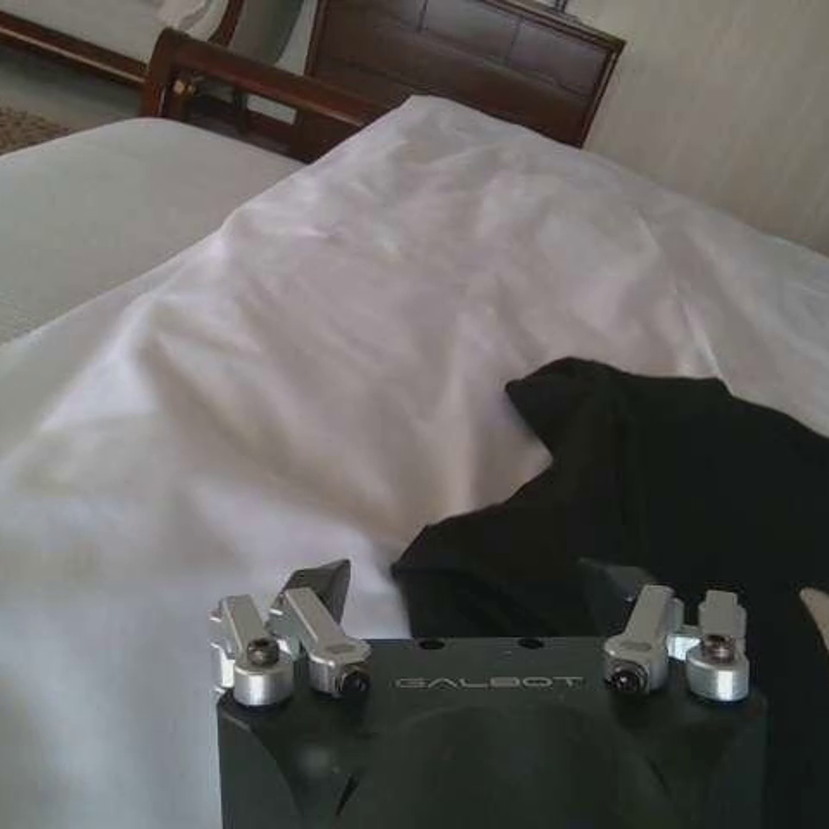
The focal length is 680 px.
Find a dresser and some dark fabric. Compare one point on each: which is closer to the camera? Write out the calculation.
Dresser: at (518, 61), depth ≈ 261.6 cm
Dark fabric: at (695, 484), depth ≈ 35.7 cm
Compare the depths: 35.7 < 261.6
Closer to the camera: dark fabric
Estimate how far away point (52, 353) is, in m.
0.353
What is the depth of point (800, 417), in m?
0.525
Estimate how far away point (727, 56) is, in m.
2.942
